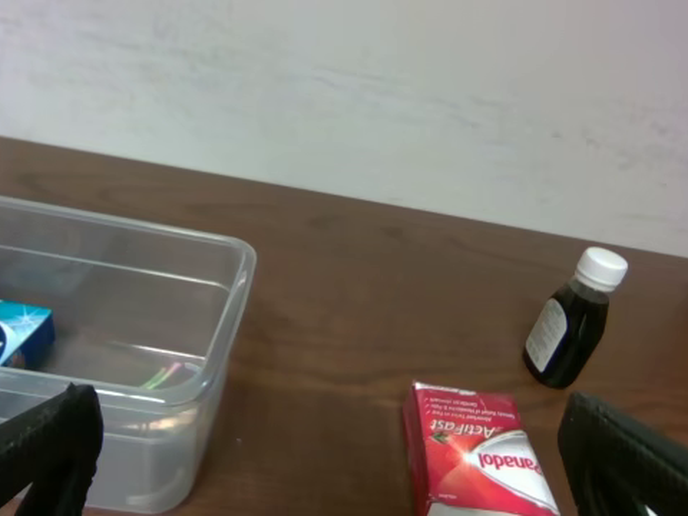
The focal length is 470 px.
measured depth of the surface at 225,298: 11.2 in.
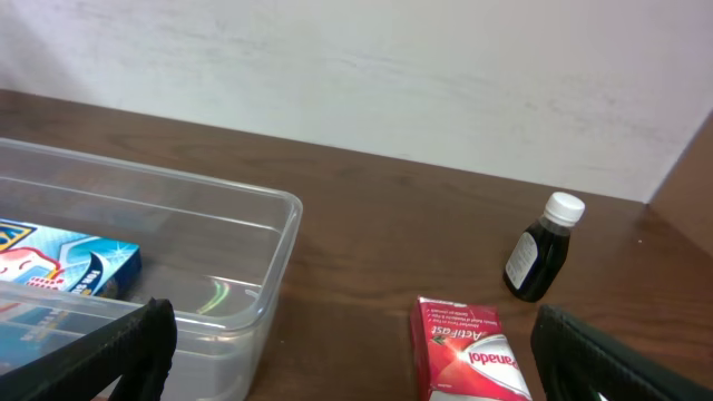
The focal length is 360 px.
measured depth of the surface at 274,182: 19.0 in.
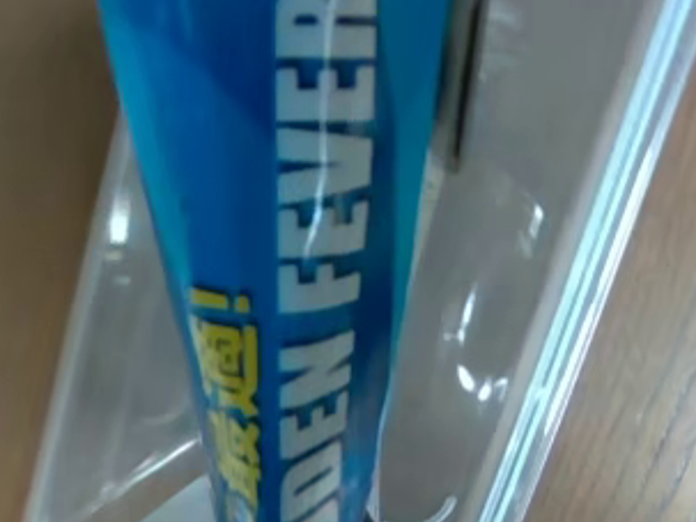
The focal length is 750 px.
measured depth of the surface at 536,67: 10.6 in.
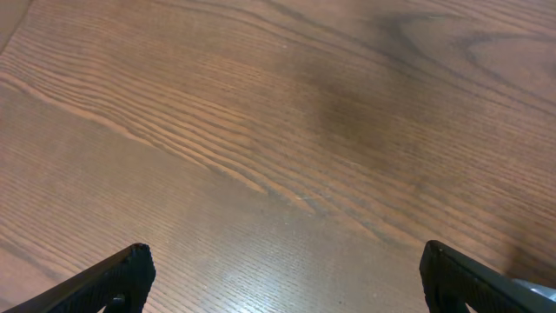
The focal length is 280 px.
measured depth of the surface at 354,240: 12.2 in.
